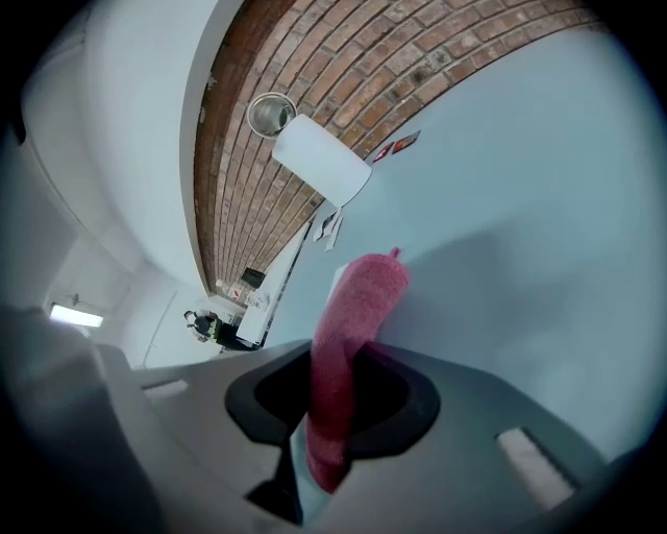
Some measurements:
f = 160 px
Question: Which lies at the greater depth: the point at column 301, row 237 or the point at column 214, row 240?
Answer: That would be the point at column 214, row 240.

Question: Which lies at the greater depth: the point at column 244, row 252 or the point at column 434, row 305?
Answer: That would be the point at column 244, row 252.

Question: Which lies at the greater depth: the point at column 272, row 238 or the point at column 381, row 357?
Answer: That would be the point at column 272, row 238.

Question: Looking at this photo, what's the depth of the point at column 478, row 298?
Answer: Close to 0.07 m.

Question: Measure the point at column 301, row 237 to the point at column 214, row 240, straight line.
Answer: approx 0.99 m

